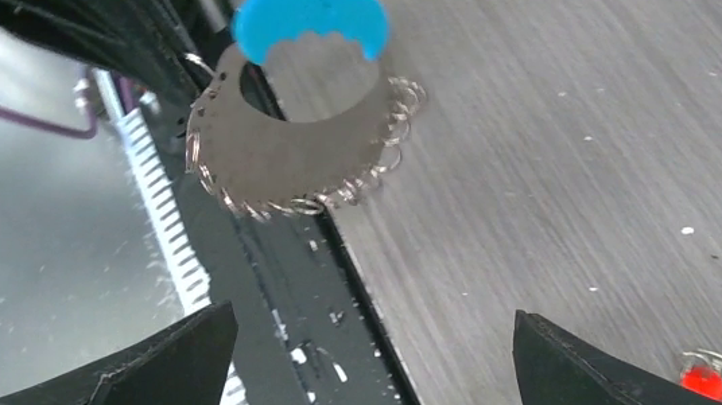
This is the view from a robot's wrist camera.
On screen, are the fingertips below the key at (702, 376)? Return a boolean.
False.
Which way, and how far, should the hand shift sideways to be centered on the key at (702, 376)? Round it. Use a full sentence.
The lateral move that lines the hand up with the key at (702, 376) is 18 centimetres to the right.
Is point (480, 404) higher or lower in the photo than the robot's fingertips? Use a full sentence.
Point (480, 404) is lower in the photo.
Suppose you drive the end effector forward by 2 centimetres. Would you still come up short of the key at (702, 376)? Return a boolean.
true
